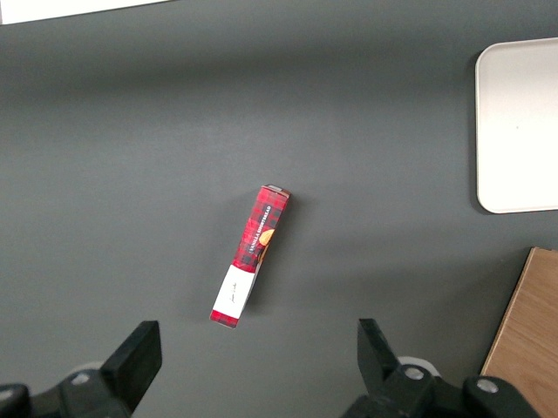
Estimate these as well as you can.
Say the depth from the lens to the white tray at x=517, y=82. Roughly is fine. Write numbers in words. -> twenty inches
